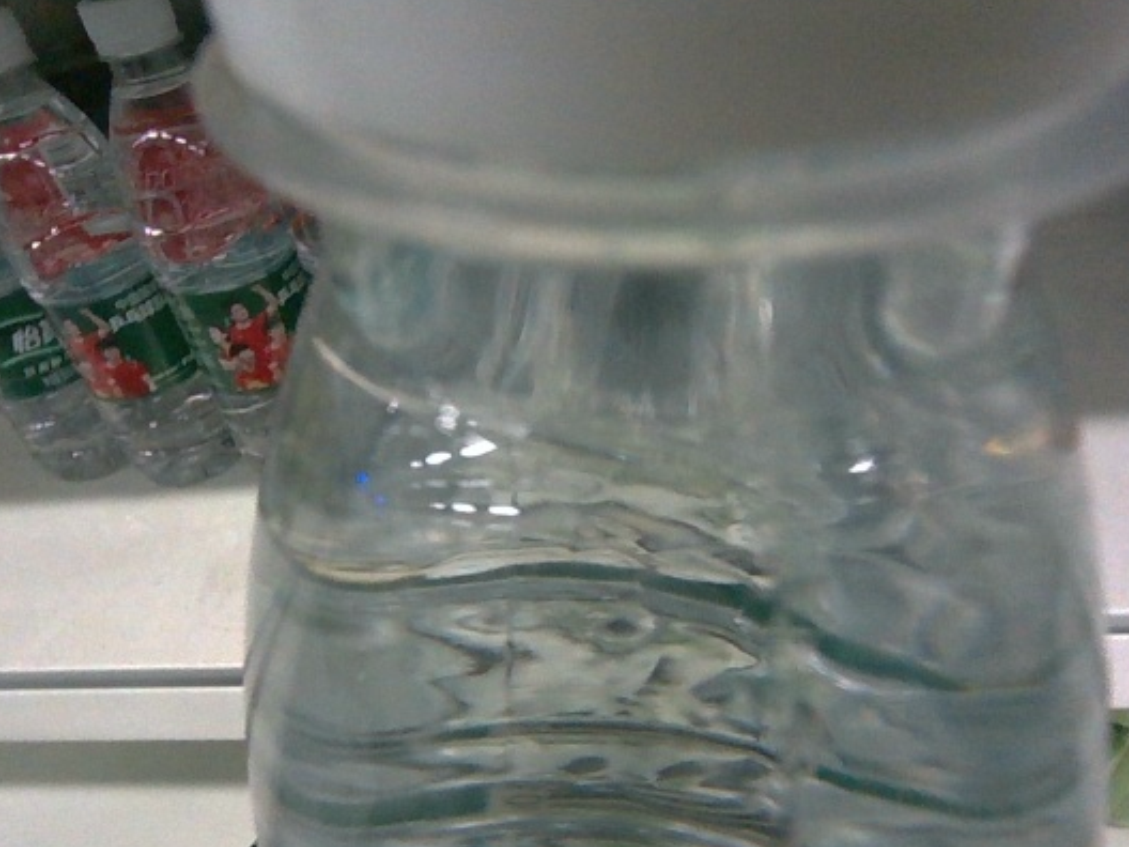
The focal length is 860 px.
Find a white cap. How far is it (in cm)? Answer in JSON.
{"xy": [129, 20], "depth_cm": 30.9}
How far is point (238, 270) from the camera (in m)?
0.360
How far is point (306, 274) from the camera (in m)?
0.378
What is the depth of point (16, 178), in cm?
34.6
